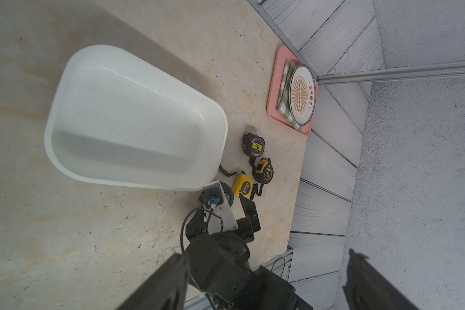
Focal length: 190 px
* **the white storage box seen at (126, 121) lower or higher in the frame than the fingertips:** higher
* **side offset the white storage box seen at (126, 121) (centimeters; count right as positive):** -21.9
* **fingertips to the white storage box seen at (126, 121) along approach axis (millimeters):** 240
